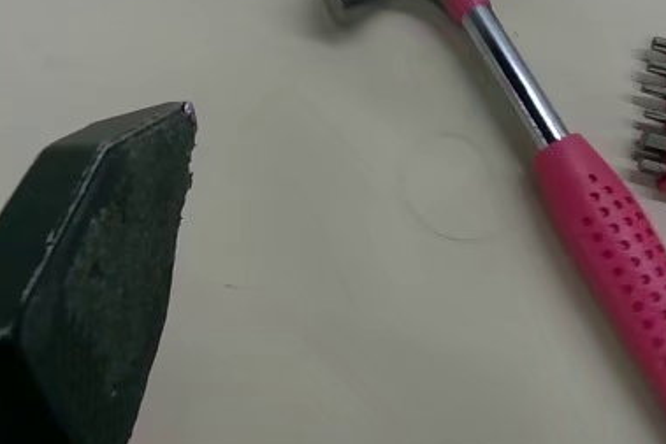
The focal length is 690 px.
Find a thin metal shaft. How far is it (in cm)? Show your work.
Location: (494, 44)
Edges: (471, 9), (554, 142)
Apparent size = sqrt((554 - 471)^2 + (142 - 9)^2) = 157 px
Real size: about 4.4 cm
Distance = focal length * real size / apparent size = 690 * 4.4 / 157 = 19.3 cm
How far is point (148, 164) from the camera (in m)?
0.08
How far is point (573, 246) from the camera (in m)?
0.17
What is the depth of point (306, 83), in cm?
18.6
